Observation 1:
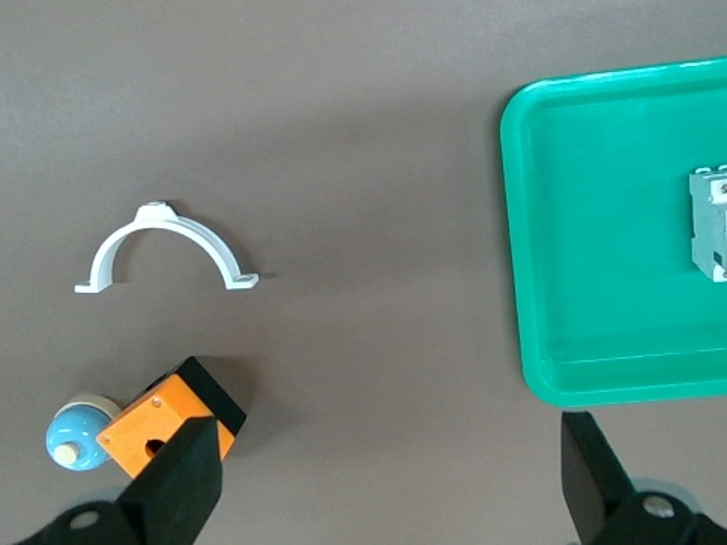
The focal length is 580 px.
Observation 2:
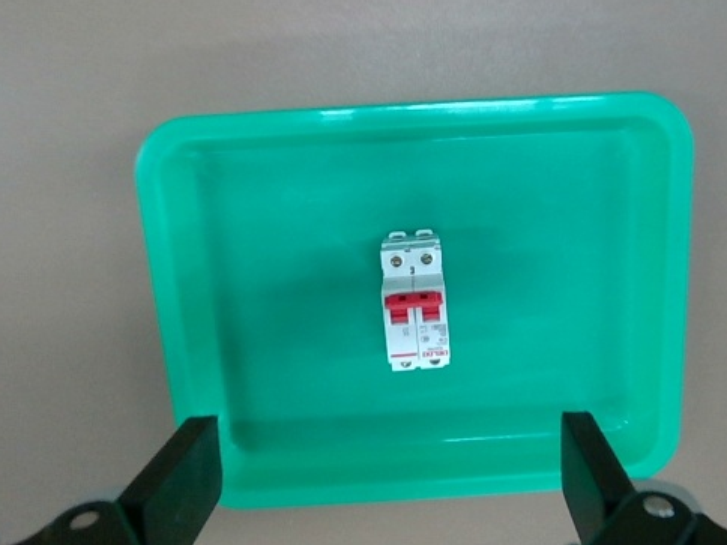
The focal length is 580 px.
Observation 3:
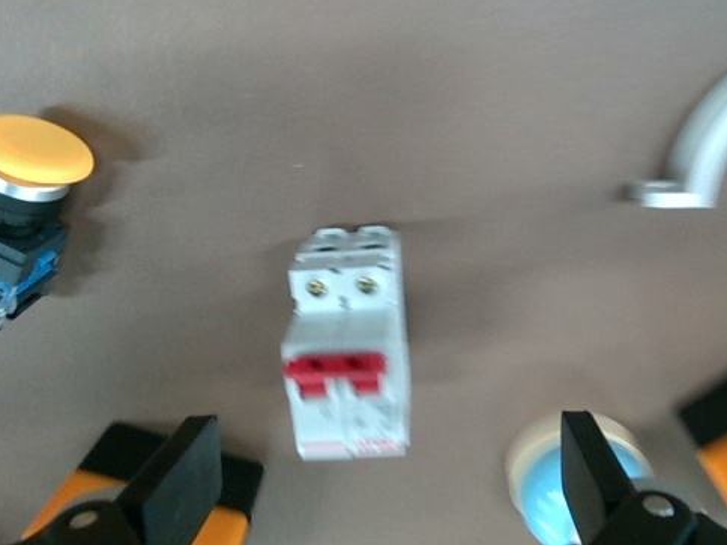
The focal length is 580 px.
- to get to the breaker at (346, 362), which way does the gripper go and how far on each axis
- left: 0.015 m, up: 0.009 m, forward: 0.023 m
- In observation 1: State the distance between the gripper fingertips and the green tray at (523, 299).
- 0.300 m
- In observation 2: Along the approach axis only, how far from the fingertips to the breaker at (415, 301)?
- 0.151 m
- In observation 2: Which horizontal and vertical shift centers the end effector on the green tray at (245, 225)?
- left: 0.106 m, up: 0.026 m
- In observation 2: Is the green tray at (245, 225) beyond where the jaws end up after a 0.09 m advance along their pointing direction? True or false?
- true
